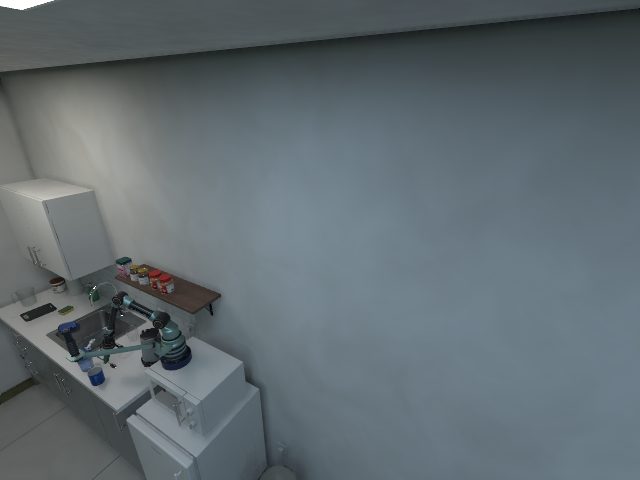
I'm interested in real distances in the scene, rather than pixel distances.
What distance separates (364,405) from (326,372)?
0.259 m

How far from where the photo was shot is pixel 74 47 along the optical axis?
4.383 ft

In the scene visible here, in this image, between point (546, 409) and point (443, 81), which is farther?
point (546, 409)

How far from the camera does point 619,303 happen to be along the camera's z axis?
96.6 centimetres

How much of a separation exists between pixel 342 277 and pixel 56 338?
2.421 meters

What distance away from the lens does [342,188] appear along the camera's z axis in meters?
1.312

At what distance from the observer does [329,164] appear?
4.278 feet

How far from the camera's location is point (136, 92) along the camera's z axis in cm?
175.7

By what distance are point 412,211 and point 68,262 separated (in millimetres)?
2485

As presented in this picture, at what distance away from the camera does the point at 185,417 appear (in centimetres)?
181.6

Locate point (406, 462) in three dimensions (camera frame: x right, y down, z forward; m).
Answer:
(0.458, 1.179, 1.682)

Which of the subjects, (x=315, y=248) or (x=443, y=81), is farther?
(x=315, y=248)

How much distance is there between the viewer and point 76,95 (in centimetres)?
206.6

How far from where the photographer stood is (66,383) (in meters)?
2.471

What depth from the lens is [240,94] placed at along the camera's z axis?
140.8cm

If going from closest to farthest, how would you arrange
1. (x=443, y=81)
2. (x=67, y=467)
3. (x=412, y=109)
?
(x=443, y=81) < (x=412, y=109) < (x=67, y=467)

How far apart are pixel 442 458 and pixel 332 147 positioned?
5.110 feet

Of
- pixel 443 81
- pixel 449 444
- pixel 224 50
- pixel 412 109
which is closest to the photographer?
pixel 443 81

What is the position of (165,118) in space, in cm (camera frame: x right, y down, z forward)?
(-83.2, -65.4, 171.0)

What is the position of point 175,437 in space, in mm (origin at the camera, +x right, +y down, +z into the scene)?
(-818, 1118, 1796)

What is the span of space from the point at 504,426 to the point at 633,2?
56.45 inches

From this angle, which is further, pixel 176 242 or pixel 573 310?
pixel 176 242

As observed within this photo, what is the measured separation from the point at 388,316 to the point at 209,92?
52.22 inches
